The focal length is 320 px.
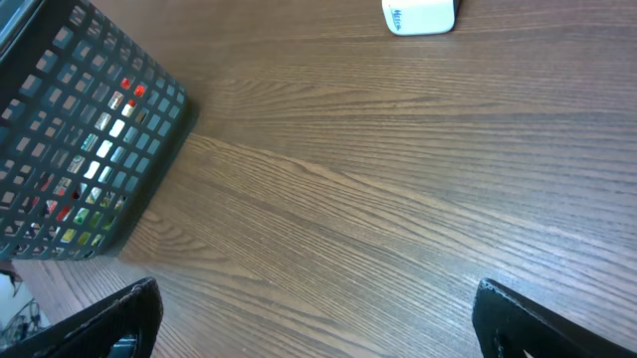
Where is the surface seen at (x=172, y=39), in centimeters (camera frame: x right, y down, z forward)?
(-35.8, -34.7, 80.4)

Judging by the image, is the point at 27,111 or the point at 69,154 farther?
the point at 69,154

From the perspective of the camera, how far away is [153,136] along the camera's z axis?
55.0cm

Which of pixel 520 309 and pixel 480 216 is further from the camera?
pixel 480 216

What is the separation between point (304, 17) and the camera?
57.3 centimetres

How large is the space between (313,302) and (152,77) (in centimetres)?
42.8

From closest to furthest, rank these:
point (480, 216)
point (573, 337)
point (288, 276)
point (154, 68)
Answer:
point (573, 337)
point (480, 216)
point (288, 276)
point (154, 68)

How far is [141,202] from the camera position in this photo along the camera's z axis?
58.0 centimetres

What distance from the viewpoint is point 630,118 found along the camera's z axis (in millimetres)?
285

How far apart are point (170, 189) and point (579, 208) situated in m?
0.570

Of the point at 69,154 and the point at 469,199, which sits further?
the point at 69,154

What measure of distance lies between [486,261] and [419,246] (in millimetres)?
62

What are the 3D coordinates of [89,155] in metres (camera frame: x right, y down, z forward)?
(-0.338, -0.033, 0.477)

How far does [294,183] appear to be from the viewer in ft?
1.450

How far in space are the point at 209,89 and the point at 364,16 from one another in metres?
0.324

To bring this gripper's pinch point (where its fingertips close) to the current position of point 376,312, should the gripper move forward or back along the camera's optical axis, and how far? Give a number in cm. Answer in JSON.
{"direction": "forward", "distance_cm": 23.3}

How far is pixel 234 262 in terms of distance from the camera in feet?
1.450

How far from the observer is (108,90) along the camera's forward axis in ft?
1.539

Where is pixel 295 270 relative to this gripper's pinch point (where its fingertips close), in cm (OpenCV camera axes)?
(-2.4, 7.8, 29.6)

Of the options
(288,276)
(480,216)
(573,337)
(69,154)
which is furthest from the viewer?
(69,154)

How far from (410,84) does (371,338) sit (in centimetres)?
30.2

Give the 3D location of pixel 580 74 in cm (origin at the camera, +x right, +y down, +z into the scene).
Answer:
(26.5, -10.3, 31.8)

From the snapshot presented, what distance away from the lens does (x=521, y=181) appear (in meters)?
0.309

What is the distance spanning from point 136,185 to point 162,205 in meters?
0.055

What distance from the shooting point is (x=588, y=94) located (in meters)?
0.308

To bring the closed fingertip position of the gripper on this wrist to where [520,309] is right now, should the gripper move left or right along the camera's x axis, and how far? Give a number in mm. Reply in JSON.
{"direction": "right", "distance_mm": 47}

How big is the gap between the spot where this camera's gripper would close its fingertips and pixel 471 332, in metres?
0.255
